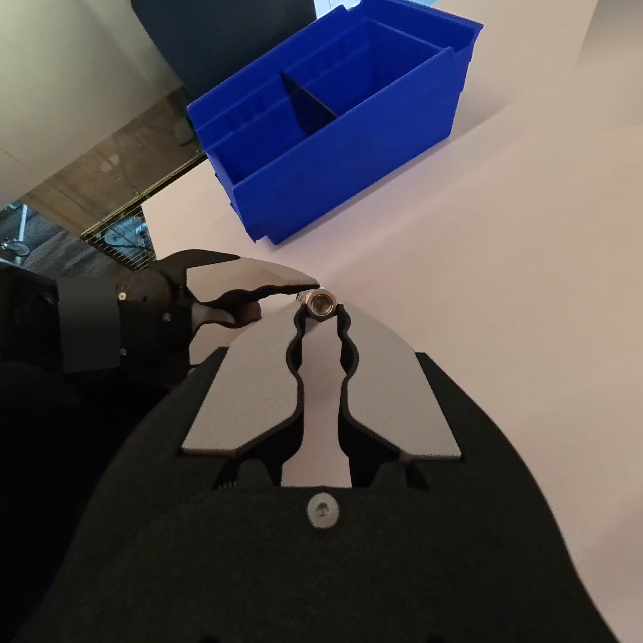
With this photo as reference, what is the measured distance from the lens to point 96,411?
0.22 meters

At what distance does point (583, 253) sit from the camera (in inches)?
9.41

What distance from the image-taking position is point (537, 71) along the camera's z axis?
0.34 metres

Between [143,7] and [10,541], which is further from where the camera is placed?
[143,7]

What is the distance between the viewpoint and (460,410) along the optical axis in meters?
0.07

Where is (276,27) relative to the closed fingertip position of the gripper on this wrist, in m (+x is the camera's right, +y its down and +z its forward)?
(-0.134, -0.860, 0.657)

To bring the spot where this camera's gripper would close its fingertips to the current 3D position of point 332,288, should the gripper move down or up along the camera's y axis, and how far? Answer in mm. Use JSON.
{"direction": "up", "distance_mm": 26}

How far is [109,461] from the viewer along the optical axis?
0.21m

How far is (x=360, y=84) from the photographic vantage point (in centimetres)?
40.9

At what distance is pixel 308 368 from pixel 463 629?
0.24m

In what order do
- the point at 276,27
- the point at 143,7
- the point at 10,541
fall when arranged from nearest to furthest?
1. the point at 10,541
2. the point at 143,7
3. the point at 276,27

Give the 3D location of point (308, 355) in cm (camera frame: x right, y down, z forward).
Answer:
(-1.4, 3.5, 27.8)

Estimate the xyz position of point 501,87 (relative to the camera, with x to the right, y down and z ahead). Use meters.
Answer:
(0.232, -0.301, 0.347)

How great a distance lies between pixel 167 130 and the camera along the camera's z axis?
1.03 meters

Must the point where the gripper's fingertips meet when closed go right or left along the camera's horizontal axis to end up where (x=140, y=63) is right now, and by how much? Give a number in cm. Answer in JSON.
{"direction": "left", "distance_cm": 58.8}

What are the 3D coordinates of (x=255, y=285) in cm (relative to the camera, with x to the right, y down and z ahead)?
(-4.3, -2.3, 17.4)

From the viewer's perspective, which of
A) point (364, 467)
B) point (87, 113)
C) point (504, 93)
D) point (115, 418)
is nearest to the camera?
point (364, 467)

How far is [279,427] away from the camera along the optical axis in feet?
0.22

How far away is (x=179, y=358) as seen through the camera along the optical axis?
18.2 centimetres

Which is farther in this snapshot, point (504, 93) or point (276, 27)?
point (276, 27)

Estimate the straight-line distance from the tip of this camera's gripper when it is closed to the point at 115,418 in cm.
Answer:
21.8

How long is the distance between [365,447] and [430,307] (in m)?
0.22

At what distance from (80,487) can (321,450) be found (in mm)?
173

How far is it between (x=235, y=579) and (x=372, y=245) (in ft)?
1.00

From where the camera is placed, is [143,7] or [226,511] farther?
[143,7]

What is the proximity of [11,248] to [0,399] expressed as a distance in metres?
2.78

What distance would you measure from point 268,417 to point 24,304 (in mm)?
138
